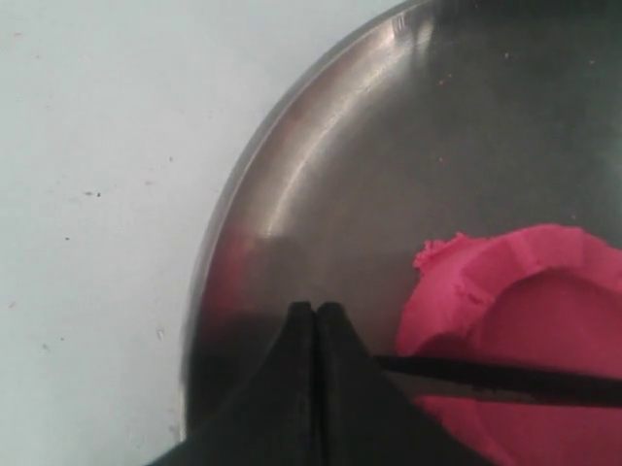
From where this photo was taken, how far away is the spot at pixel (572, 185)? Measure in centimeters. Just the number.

14.6

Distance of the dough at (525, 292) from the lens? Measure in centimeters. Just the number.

11.8

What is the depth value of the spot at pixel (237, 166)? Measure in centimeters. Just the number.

14.7

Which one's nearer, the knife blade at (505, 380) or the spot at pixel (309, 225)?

knife blade at (505, 380)

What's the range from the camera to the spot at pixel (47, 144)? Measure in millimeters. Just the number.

150

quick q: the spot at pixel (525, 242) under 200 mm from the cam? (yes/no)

yes

